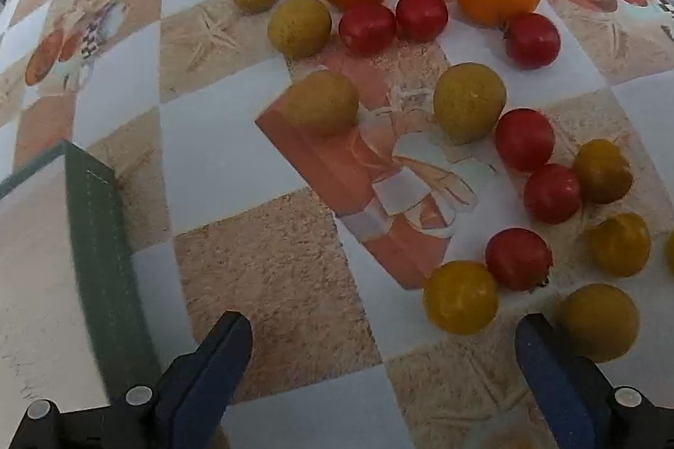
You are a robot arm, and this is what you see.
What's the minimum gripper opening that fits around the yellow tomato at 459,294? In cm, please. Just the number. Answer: 2.2
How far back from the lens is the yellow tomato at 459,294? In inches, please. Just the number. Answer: 4.2
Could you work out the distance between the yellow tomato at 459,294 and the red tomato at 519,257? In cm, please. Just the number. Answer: 2.2
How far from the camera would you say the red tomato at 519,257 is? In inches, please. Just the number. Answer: 4.4
